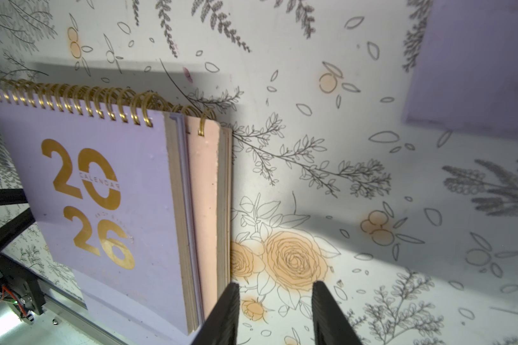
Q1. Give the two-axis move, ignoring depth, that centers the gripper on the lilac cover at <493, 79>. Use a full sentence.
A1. Lining up the fingers on the lilac cover at <493, 79> means moving them 74mm right and 82mm up.

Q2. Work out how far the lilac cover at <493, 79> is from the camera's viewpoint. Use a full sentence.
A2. In camera coordinates, the lilac cover at <493, 79> has a depth of 72mm.

